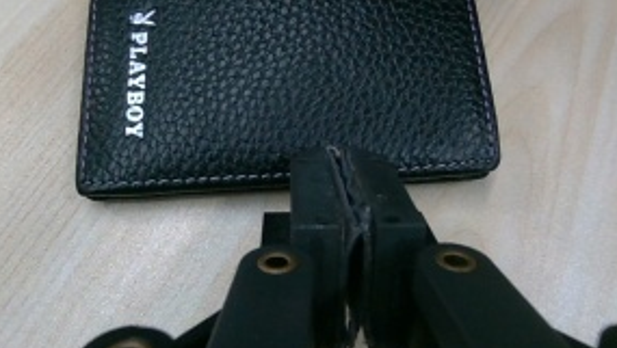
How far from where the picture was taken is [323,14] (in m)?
0.114

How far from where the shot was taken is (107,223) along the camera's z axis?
0.361 ft

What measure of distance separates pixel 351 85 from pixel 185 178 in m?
0.044

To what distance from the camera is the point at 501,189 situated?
11.6 cm

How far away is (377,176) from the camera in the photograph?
0.083 metres

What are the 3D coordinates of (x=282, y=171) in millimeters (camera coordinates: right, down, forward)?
(-6, -1, 105)

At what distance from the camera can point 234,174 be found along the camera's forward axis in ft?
0.344

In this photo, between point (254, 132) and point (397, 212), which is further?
point (254, 132)

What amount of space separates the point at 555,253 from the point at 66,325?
0.112 meters

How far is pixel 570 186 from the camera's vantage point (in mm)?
117

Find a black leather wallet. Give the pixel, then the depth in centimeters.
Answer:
(282, 24), 11.3 centimeters

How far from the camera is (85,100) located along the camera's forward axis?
0.108m

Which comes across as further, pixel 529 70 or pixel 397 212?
pixel 529 70

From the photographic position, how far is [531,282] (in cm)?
11.0

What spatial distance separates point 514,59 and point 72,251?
4.84 inches

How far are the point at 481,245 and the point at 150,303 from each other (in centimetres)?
7.7

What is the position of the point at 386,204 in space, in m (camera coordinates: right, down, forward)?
(0.012, 0.005, 0.074)
